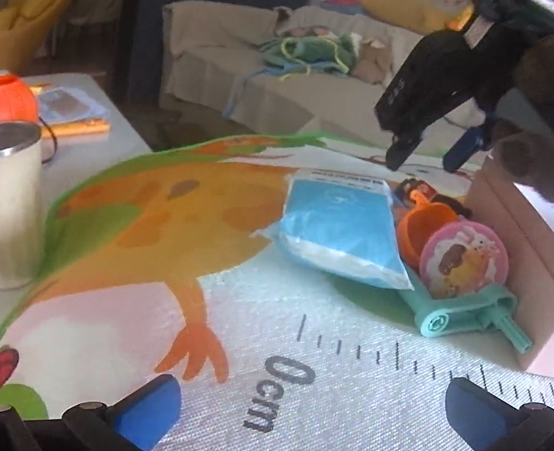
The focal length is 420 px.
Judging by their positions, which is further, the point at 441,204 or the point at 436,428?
the point at 441,204

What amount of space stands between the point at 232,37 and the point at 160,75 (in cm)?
39.0

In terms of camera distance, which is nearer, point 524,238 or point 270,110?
point 524,238

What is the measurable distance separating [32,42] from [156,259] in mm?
1839

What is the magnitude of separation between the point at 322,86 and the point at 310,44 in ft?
0.880

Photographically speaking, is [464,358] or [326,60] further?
[326,60]

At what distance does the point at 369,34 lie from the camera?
161.1 centimetres

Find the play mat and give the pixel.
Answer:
(221,302)

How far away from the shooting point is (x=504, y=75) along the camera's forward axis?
0.585 feet

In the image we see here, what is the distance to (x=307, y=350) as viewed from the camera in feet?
0.616

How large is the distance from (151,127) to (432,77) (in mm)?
1387

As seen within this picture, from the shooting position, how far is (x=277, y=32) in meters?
1.919

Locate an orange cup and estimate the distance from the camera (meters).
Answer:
[424, 224], 0.254 meters

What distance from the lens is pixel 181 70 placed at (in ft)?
5.667

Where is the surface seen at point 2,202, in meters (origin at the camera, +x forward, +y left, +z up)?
(0.292, 0.227, 0.026)

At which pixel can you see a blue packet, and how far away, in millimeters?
(344, 229), 214 millimeters

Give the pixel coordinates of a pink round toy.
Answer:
[463,260]

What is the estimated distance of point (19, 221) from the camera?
0.314 m

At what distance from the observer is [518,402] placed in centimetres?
17.7

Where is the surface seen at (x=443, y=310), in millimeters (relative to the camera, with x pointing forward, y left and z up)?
(206, -88, -43)

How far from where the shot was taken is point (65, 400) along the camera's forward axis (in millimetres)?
144
